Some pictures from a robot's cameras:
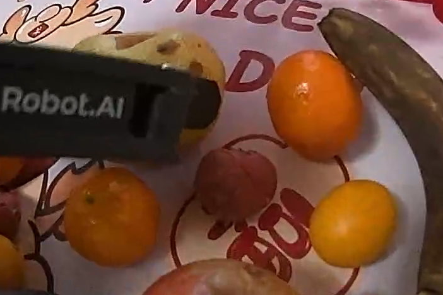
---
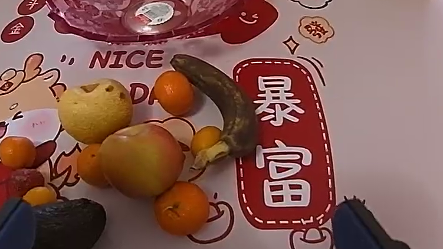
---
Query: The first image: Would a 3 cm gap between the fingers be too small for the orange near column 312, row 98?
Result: yes
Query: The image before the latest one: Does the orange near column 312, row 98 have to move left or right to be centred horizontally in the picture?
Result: left
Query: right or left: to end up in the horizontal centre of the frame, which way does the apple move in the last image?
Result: right
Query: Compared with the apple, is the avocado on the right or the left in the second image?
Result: left
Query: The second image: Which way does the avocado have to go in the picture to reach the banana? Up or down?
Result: up
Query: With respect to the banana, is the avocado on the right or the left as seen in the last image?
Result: left
